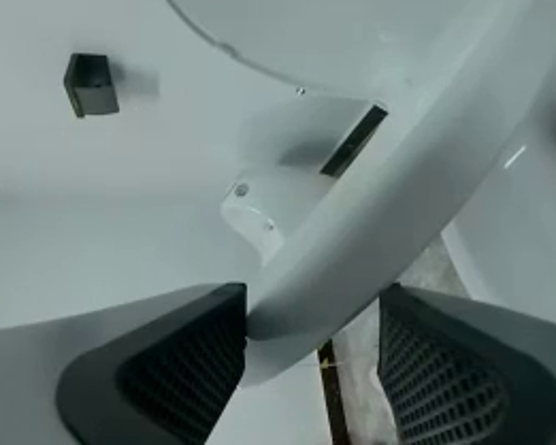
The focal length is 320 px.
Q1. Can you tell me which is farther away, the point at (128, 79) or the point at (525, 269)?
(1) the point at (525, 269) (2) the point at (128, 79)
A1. (2) the point at (128, 79)

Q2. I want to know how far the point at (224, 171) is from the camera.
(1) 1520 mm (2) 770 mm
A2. (1) 1520 mm

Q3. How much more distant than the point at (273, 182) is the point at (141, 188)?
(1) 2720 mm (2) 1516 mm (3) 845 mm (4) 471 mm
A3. (4) 471 mm

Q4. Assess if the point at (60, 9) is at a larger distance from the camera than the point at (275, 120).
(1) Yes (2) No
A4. (2) No

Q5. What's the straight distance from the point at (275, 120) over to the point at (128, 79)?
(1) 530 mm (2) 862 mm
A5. (1) 530 mm

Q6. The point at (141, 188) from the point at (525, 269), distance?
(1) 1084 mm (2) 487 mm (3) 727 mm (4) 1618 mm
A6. (4) 1618 mm

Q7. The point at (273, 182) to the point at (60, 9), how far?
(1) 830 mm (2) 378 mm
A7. (1) 830 mm

